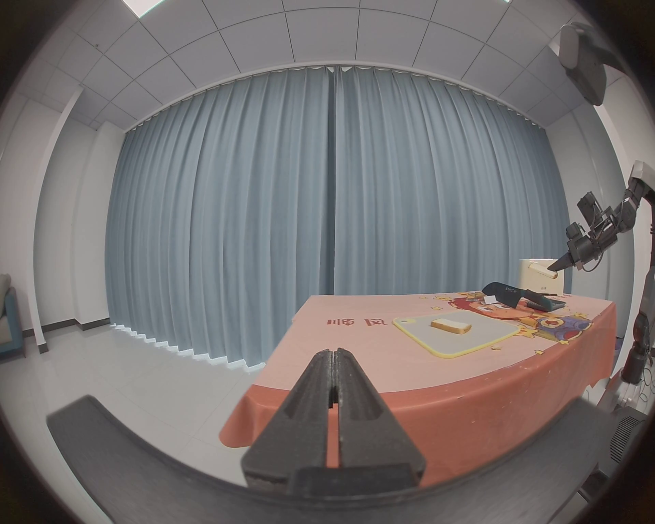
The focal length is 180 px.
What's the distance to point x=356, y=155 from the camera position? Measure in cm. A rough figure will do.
118
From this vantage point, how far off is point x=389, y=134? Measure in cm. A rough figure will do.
116
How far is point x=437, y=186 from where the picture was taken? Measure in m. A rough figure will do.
1.15
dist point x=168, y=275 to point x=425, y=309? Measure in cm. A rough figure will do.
186
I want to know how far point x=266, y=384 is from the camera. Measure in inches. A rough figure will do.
7
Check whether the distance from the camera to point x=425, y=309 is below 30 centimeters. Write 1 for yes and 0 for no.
0
